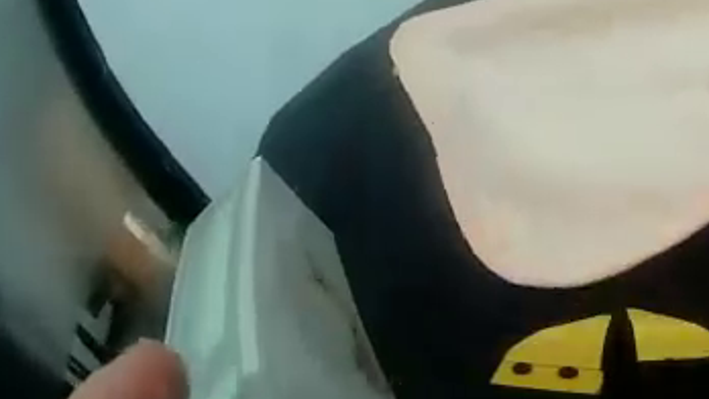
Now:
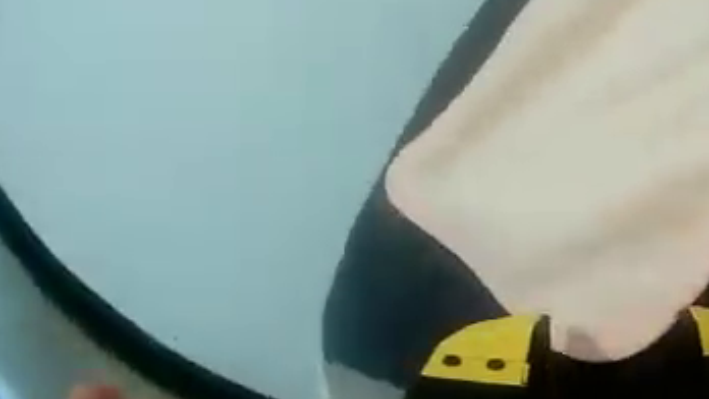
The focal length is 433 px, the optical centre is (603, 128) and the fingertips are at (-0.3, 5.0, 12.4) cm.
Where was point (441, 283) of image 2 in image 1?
[404, 155]
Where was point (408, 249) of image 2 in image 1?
[386, 100]
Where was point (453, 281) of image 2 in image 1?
[416, 161]
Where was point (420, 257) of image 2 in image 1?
[395, 112]
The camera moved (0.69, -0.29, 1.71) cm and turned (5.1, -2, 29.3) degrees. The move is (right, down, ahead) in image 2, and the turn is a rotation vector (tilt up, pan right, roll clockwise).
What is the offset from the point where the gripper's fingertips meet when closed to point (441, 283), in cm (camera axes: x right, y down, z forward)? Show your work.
In image 1: (404, 155)
Lens distortion: too large to triangulate
Estimated depth ~ 23.6 cm
Right of the camera ~ -9.8 cm
Down from the camera ~ 9.4 cm
From the fingertips = (right, down, depth) - fingertips = (-9.8, 9.4, 23.6) - (-0.3, 5.0, 12.4) = (-9.5, 4.4, 11.2) cm
Between the fingers? no
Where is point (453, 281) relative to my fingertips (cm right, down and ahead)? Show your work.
In image 1: (416, 161)
Lens distortion: too large to triangulate
Estimated depth ~ 22.6 cm
Right of the camera ~ -8.6 cm
Down from the camera ~ 8.8 cm
From the fingertips = (right, down, depth) - fingertips = (-8.6, 8.8, 22.6) - (-0.3, 5.0, 12.4) = (-8.3, 3.8, 10.2) cm
Between the fingers? no
